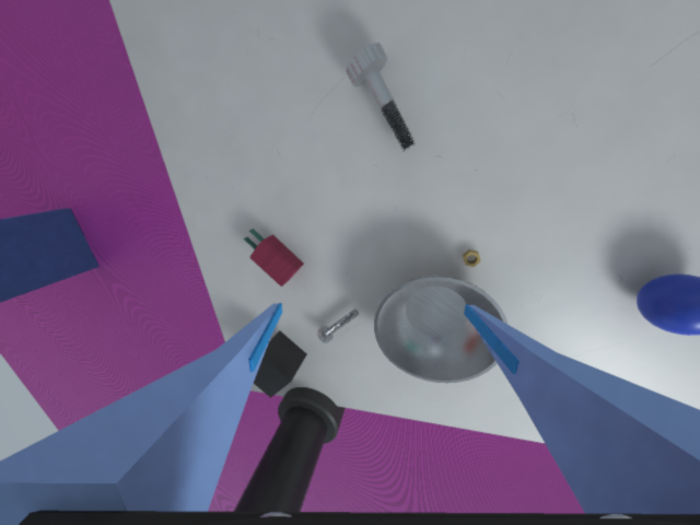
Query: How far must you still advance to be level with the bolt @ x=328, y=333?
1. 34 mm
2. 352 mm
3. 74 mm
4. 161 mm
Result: 4. 161 mm
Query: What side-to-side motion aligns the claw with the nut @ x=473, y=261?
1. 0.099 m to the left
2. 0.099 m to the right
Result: 2. 0.099 m to the right
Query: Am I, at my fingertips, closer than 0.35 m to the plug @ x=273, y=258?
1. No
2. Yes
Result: 2. Yes
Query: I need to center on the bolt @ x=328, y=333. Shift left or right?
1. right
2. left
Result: 2. left
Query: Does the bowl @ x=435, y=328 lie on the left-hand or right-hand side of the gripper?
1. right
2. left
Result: 1. right
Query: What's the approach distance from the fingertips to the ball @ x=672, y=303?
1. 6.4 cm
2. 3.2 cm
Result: 1. 6.4 cm
